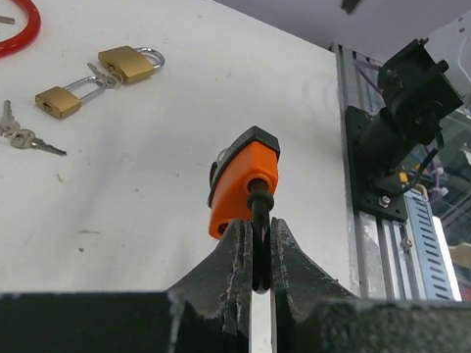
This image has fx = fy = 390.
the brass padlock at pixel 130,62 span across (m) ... 0.070
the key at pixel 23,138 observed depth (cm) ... 32.4
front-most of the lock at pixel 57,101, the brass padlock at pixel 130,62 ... lock
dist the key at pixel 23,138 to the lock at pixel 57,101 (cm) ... 4.9
